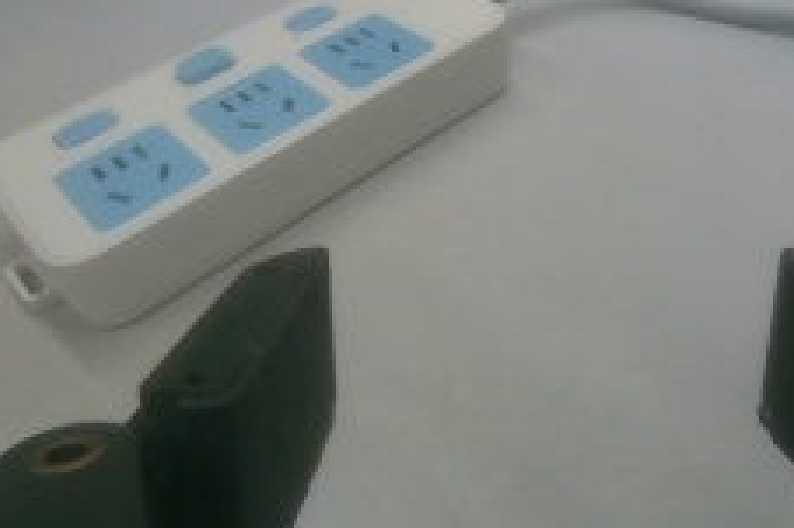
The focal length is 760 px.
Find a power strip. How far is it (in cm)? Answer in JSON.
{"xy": [162, 173], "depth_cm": 21.4}
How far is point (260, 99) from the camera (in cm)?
23.5
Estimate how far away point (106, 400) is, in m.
0.20
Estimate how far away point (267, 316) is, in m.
0.08
